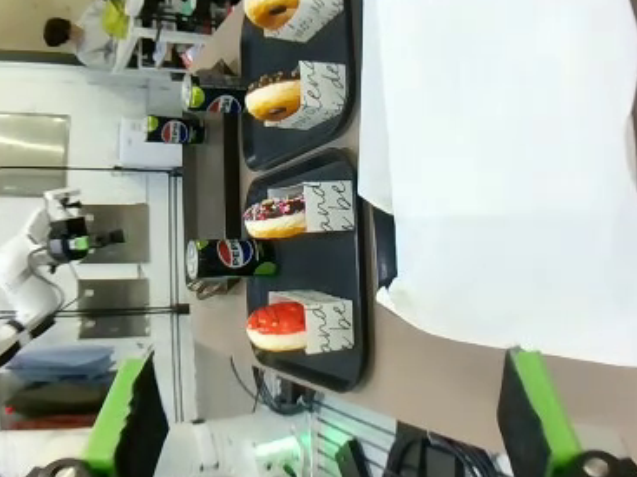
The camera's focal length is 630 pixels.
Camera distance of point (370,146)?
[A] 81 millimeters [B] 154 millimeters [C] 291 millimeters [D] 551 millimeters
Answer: [D]
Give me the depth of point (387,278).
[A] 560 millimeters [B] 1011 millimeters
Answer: [A]
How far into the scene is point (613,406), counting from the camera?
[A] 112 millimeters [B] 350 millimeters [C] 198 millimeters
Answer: [B]
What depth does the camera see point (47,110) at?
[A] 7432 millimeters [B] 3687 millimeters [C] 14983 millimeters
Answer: [B]
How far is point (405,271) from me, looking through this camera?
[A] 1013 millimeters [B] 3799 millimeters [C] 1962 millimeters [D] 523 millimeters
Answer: [D]
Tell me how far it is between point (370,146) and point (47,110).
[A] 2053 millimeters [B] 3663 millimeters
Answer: [B]
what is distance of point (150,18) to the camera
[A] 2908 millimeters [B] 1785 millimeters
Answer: [A]
